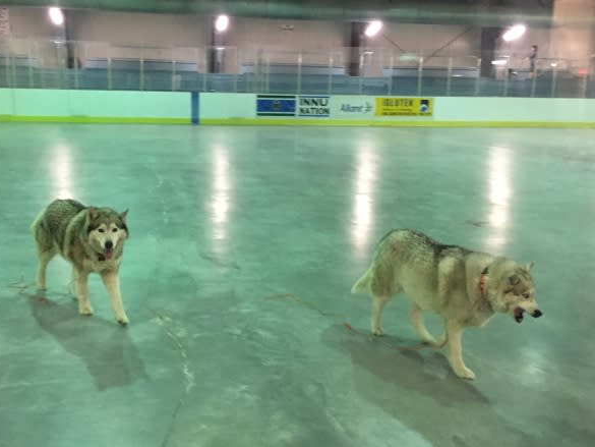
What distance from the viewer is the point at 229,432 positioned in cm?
318

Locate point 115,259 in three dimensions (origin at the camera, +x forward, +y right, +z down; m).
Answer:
(4.29, -1.27, 0.25)

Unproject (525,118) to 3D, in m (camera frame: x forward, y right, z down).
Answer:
(27.70, 10.04, -4.62)

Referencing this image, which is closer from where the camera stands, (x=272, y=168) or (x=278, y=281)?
(x=278, y=281)

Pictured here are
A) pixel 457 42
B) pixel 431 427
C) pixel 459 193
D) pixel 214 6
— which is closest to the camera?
pixel 431 427

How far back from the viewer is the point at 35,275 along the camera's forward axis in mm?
5636

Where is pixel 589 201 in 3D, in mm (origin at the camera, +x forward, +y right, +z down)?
(10262, 4749, -364)

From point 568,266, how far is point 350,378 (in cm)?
363

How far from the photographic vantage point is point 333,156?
15596 millimetres

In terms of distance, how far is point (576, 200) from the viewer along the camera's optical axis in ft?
34.1

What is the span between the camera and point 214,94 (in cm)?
2505

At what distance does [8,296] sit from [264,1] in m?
22.7

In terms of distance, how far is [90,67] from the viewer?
26062mm

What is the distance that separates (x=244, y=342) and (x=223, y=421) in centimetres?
103

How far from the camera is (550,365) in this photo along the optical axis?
13.7 feet

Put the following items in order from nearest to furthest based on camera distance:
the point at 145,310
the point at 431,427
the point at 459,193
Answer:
1. the point at 431,427
2. the point at 145,310
3. the point at 459,193

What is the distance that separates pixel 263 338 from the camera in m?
4.37

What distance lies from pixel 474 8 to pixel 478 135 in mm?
7793

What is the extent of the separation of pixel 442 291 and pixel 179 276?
2.75m

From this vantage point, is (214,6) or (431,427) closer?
(431,427)

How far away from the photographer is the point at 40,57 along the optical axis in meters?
24.4

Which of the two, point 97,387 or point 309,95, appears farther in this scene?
point 309,95

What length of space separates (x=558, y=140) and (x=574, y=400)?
20075 millimetres
